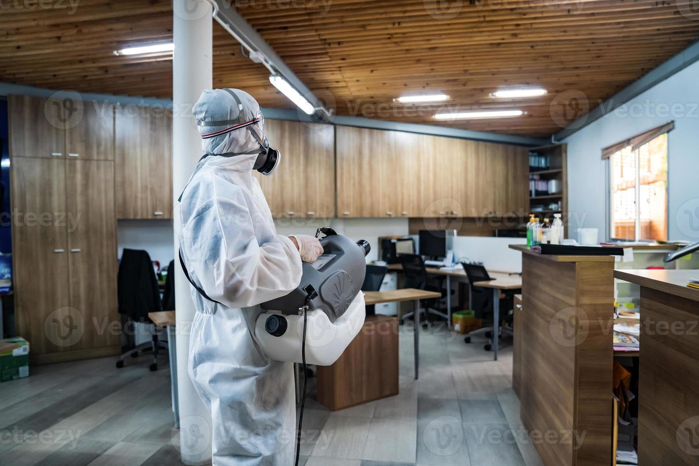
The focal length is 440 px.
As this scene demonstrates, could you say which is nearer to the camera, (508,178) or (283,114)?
(283,114)

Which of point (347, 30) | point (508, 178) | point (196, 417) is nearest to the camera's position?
point (196, 417)

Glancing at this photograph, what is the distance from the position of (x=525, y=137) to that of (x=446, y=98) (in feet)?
9.40

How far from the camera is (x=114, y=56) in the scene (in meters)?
3.94

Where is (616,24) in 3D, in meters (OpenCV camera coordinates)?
(2.14, -1.67, 3.49)

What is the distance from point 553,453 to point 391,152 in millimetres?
4762

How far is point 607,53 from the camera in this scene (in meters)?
4.04

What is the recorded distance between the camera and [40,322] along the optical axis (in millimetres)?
4402

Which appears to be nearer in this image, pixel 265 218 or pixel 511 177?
pixel 265 218

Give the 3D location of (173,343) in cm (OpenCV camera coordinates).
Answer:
(-123, 77, 304)

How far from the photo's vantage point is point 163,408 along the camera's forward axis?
327 cm

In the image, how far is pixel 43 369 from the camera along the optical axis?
425 centimetres

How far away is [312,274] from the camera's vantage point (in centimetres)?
129

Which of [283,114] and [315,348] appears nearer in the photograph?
[315,348]

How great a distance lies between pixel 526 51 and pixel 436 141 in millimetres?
2782

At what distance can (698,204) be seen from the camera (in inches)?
152

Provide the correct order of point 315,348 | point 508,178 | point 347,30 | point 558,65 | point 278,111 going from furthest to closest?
point 508,178 → point 278,111 → point 558,65 → point 347,30 → point 315,348

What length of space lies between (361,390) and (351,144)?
3.67m

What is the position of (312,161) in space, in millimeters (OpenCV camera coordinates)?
(-488, -947, 5766)

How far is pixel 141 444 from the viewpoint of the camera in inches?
106

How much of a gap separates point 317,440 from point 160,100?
14.1ft

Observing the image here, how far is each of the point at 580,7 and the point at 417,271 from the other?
11.1 feet

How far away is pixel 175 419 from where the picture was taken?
9.75ft
